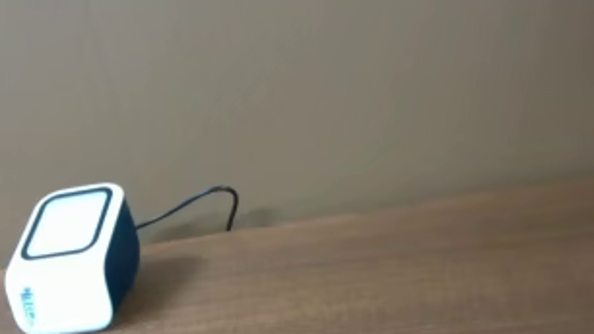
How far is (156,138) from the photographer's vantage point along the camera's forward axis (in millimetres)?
625

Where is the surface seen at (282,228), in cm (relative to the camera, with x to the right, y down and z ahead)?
(-1.5, 6.2, 62.7)

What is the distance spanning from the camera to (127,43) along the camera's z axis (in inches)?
23.44

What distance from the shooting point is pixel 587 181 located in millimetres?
591

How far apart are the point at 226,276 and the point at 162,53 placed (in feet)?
0.709

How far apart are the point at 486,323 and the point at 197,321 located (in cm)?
22.2

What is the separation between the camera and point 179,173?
2.086 ft

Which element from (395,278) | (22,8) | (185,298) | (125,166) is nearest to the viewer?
(395,278)

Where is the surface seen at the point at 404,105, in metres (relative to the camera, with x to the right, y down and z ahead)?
(0.101, -0.056, 0.601)

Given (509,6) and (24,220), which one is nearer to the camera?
(509,6)

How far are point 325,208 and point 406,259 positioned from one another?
0.461 ft

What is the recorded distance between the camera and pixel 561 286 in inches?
17.33

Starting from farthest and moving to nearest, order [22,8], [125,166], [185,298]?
1. [125,166]
2. [22,8]
3. [185,298]

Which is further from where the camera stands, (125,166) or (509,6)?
(125,166)

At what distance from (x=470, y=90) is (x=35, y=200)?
45.0cm

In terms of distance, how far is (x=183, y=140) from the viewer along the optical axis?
62.4 cm

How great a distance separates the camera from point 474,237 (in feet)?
1.748

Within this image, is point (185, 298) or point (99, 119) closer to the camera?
point (185, 298)

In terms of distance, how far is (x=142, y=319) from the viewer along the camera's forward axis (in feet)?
1.675

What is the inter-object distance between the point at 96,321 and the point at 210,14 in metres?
0.287

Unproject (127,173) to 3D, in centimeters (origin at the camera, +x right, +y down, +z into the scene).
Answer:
(-17.2, 0.8, 63.9)

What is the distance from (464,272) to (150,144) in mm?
327

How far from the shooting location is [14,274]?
0.505 m
